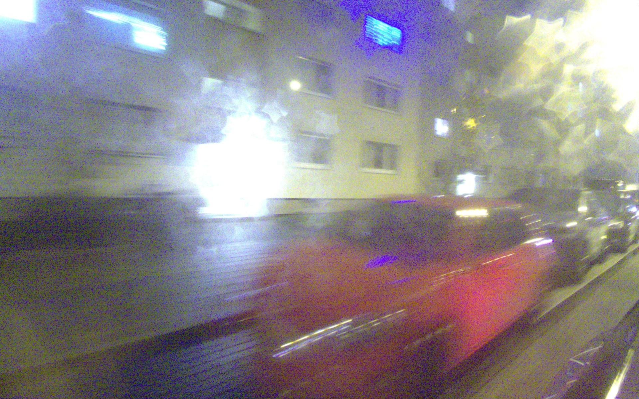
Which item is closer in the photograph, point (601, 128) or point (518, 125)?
point (518, 125)

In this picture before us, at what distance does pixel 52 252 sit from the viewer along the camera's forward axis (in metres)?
5.56

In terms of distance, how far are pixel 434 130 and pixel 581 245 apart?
17.4 metres

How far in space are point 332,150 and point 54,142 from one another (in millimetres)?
9149

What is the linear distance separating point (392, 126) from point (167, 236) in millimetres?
11327

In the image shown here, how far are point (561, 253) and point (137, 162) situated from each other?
10.1 m

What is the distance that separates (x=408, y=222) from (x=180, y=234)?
6.07 m

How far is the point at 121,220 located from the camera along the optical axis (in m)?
7.51

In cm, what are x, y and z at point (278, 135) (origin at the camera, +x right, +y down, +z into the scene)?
(-135, -211, 1197)

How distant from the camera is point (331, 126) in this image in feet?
43.9

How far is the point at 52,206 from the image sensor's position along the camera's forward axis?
5.98 metres

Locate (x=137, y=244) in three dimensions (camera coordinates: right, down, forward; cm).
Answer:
(-372, 99, 694)

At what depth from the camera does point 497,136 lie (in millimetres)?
26958

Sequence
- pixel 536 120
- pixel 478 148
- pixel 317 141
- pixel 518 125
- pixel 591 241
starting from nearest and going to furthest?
pixel 591 241 < pixel 317 141 < pixel 478 148 < pixel 518 125 < pixel 536 120

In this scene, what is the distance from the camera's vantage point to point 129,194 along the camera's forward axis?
9233 millimetres

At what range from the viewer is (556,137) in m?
34.5

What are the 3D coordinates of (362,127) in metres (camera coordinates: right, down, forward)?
(2.07, -2.90, 14.46)

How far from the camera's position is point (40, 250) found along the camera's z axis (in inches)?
219

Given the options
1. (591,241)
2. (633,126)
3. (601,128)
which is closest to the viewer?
(591,241)

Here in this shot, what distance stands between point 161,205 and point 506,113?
2852 cm

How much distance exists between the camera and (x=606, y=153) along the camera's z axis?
5441 cm

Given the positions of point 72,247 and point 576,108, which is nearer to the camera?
point 72,247
